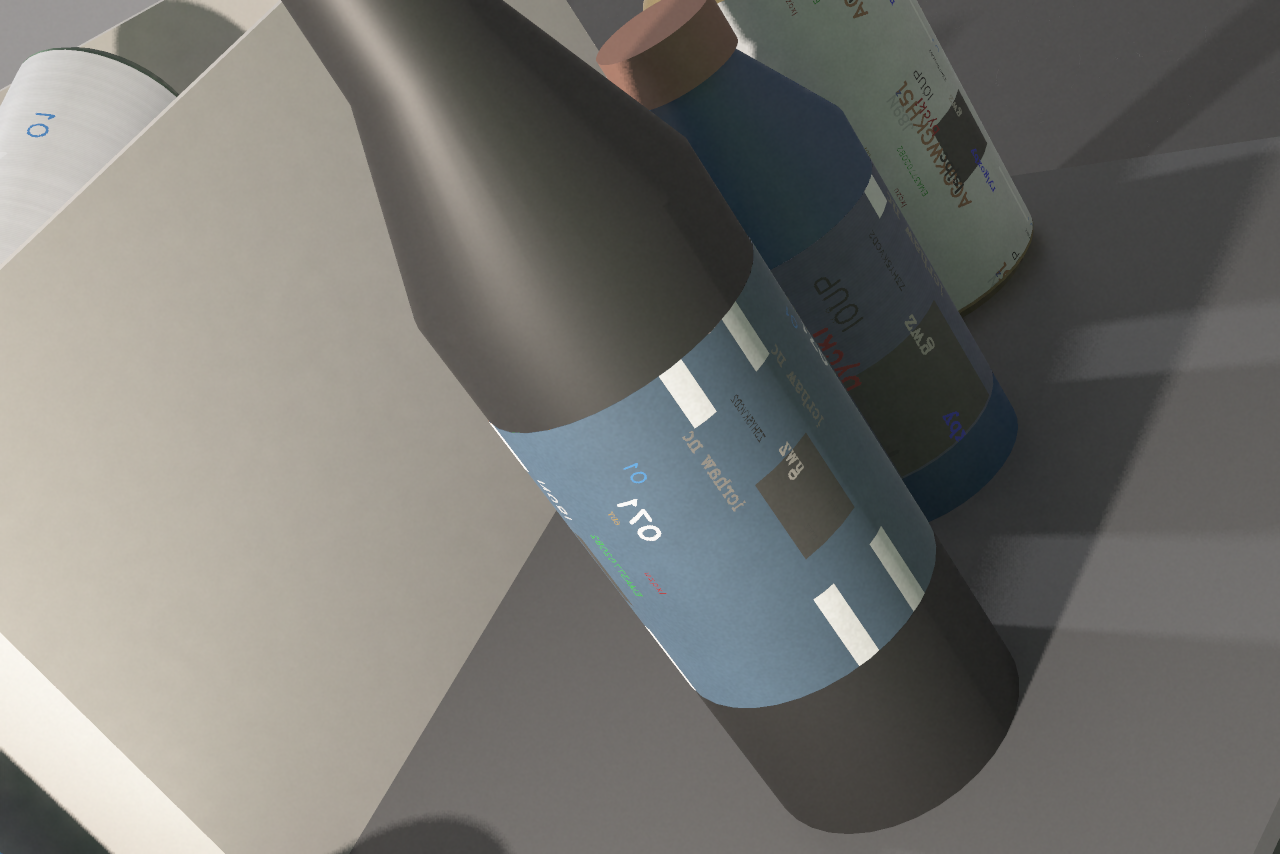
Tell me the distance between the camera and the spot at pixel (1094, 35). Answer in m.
2.786m.
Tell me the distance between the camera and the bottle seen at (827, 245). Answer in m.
0.380m.
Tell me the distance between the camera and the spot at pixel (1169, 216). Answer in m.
0.464m.
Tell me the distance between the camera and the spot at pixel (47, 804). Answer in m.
0.439m.
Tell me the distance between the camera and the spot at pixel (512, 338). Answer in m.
0.286m.
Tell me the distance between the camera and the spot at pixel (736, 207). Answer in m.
0.374m.
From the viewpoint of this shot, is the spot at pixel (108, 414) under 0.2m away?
No.
